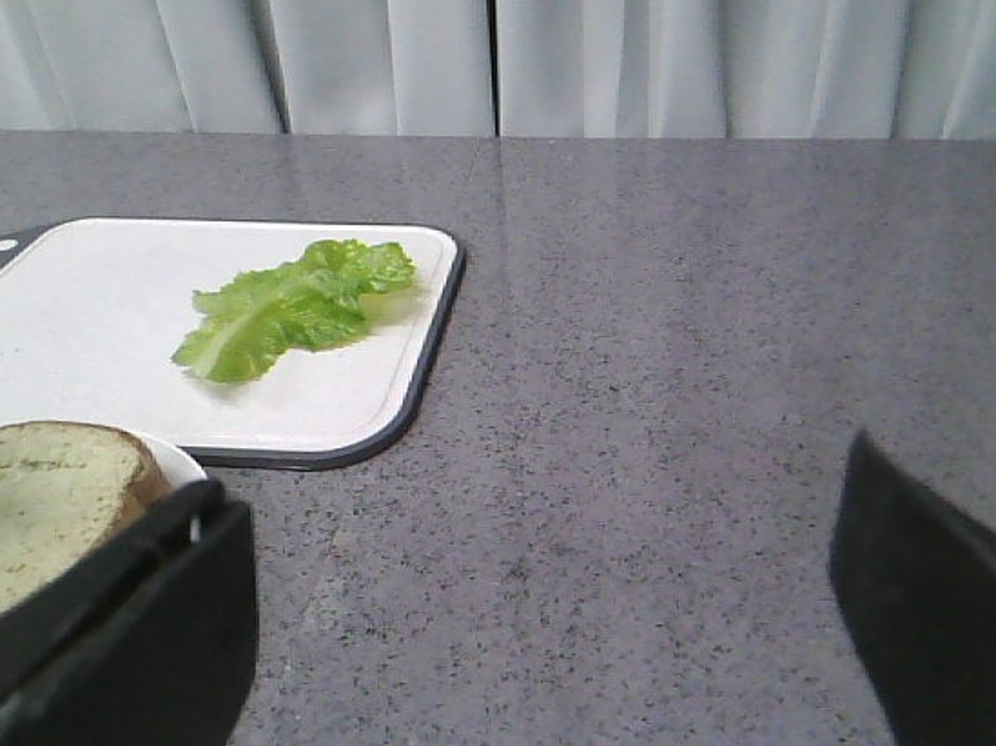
Projected onto the approach axis, the distance from the fingertips to the lettuce at <302, 304> comes to 0.391 m.
The sideways correction needed to align the end effector with the lettuce at <302, 304> is 0.135 m to the left.
The lateral shift required before the jaws line up with the bread at <40, 492> is 0.195 m to the left.
